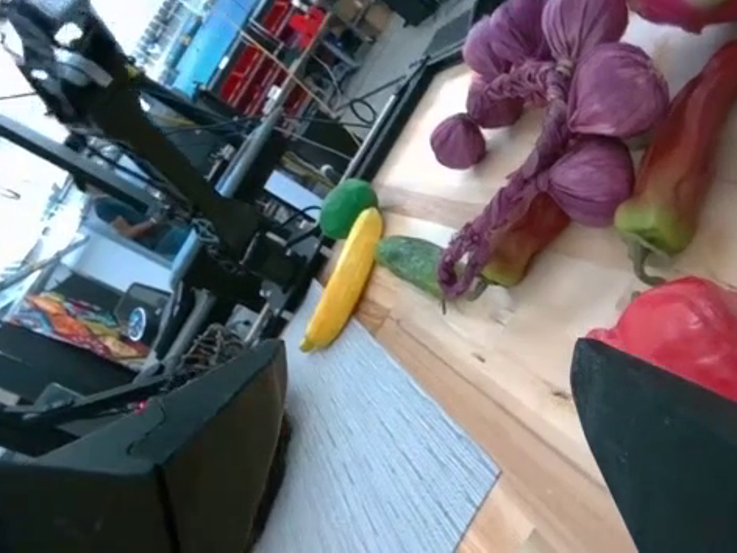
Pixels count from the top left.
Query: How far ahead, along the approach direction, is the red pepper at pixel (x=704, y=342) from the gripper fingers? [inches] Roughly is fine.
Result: 1 inch.
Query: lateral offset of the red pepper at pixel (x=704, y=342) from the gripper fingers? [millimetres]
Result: Right 77 millimetres.
